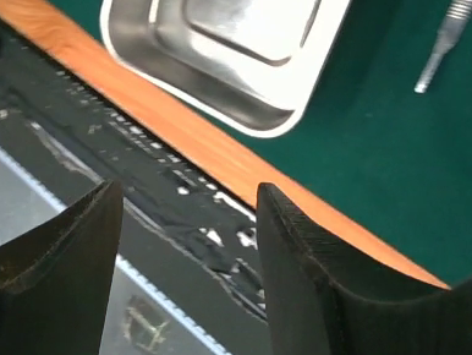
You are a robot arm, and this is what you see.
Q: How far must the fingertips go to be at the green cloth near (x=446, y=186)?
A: 18.8 centimeters
